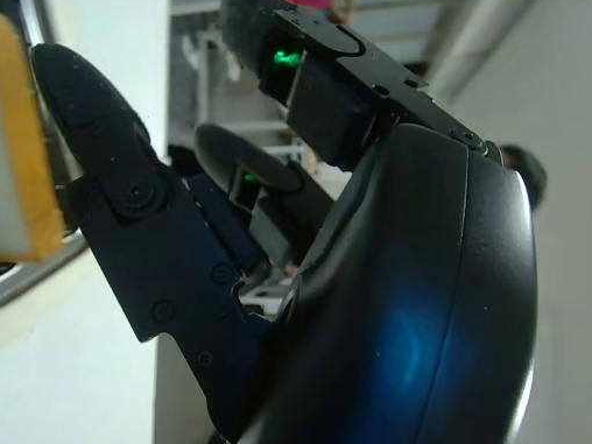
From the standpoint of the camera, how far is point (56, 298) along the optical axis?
16.7 cm

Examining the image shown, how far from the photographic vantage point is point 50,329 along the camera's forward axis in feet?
1.152

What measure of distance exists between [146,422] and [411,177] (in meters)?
0.640

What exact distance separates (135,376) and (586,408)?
9.003ft

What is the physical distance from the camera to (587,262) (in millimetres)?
2155

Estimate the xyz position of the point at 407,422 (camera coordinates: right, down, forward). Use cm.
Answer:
(1.5, 2.8, 5.1)

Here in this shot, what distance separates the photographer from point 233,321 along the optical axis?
7.1 centimetres

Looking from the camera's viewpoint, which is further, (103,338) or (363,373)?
(103,338)

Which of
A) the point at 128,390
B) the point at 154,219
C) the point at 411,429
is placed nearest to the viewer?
the point at 411,429

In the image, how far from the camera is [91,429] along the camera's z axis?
425 mm

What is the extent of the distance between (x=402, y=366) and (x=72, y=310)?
0.426m

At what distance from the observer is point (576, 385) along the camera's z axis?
7.342 feet

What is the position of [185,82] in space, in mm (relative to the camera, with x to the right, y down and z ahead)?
(-766, -973, 2366)

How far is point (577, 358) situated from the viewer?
7.322 ft

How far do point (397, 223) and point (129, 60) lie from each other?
483 millimetres

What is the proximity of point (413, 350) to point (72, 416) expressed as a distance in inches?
18.70

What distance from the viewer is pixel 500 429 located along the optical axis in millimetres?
53

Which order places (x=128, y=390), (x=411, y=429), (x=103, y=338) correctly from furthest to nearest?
(x=128, y=390) > (x=103, y=338) > (x=411, y=429)

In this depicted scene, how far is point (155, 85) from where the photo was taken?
0.494 m

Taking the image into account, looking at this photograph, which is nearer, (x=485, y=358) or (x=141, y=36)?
(x=485, y=358)

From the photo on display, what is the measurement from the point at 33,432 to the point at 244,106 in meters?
2.772

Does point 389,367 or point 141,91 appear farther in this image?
point 141,91

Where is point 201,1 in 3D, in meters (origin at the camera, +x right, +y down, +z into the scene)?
(-0.339, -0.787, 1.200)
